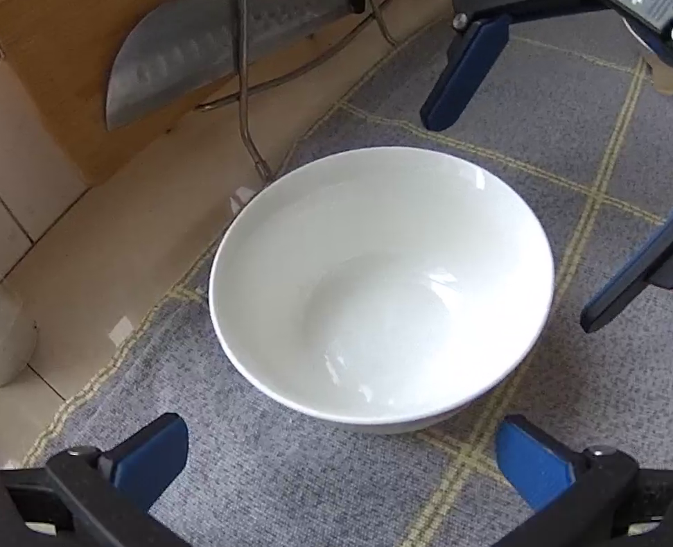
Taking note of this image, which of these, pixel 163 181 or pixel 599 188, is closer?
pixel 599 188

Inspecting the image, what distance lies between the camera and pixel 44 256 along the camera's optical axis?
0.275 metres

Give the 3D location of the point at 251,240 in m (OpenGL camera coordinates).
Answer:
(-0.031, 0.012, -0.185)

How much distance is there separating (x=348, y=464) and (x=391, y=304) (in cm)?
6.8

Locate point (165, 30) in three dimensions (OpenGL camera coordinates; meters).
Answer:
(-0.080, 0.114, -0.213)

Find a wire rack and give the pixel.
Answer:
[244, 8]

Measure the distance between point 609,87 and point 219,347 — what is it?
0.296m

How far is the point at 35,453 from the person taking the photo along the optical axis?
191 mm

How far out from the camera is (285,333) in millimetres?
189

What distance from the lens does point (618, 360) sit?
0.610 ft

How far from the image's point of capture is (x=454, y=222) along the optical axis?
0.197 meters

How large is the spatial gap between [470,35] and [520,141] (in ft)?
0.355

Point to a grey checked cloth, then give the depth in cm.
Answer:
(321, 498), 17.0 cm

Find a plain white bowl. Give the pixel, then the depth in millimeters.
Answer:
(384,290), 216 millimeters

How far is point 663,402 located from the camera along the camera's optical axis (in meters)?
0.170

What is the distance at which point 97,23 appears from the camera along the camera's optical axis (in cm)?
19.4

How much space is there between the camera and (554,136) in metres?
0.274

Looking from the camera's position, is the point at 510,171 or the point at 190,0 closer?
the point at 190,0

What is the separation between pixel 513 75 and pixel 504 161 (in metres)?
0.092

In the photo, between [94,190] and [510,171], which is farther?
[94,190]
